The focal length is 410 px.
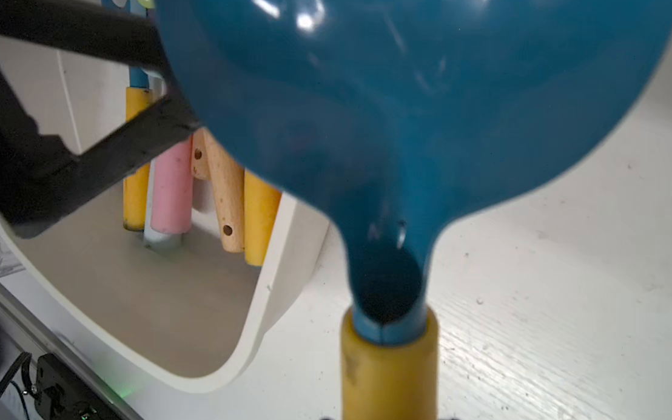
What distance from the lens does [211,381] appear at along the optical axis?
0.218m

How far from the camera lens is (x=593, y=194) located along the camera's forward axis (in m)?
0.180

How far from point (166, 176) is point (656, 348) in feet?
0.971

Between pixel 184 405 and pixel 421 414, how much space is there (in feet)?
1.134

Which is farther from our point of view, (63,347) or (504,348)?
(63,347)

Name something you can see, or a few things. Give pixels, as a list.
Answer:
- rake [406, 100]

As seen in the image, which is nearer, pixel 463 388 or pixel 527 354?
pixel 527 354

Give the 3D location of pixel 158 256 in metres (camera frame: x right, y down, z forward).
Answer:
(-0.129, 0.032, 0.322)

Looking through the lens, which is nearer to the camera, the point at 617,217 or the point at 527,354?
the point at 617,217

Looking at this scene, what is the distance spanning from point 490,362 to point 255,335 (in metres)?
0.126

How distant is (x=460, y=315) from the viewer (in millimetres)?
223

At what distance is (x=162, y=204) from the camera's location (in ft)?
0.962

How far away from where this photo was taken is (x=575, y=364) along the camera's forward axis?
194 mm

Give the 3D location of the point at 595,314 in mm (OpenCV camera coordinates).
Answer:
(127, 48, 186)

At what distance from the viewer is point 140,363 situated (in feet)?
0.809

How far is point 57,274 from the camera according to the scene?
29.4cm

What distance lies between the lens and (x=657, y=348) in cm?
17.3
